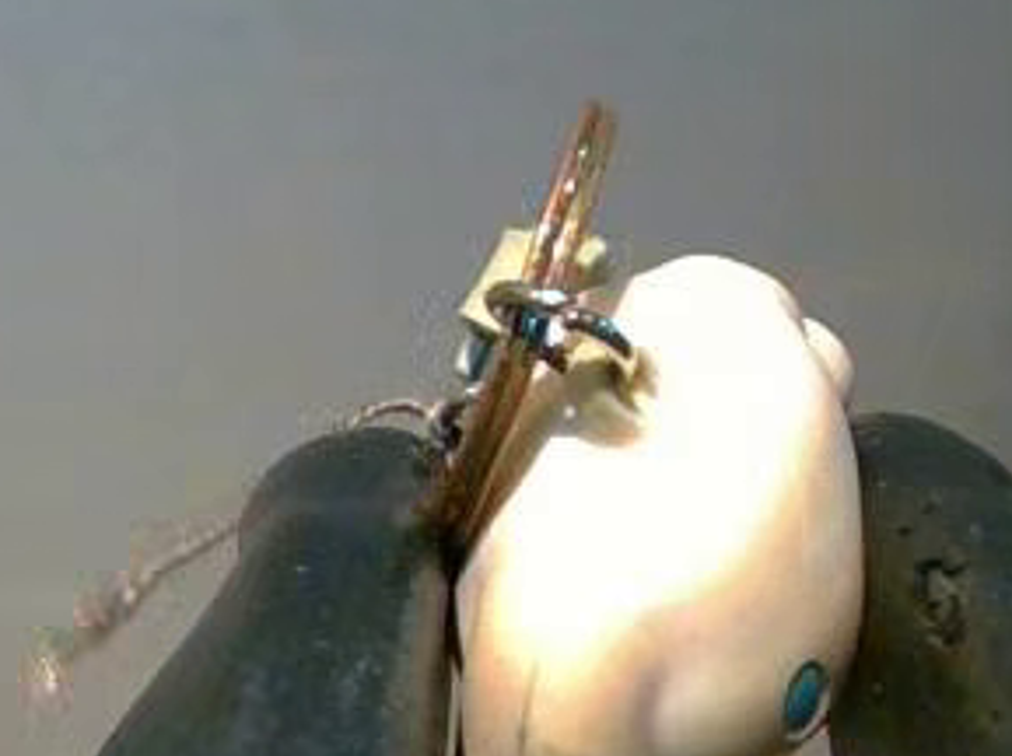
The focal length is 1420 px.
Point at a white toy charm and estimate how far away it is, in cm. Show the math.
Location: (667, 565)
Endpoints: (464, 578), (824, 706)
Span in the image = √((824 - 464)² + (706 - 578)²) = 382 px
Physical span ≈ 2.1 cm
Depth = focal length · physical span / span in the image = 1420 · 2.1 / 382 = 7.8 cm
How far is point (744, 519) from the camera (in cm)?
7.5
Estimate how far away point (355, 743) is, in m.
0.063
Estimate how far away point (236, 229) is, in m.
0.549
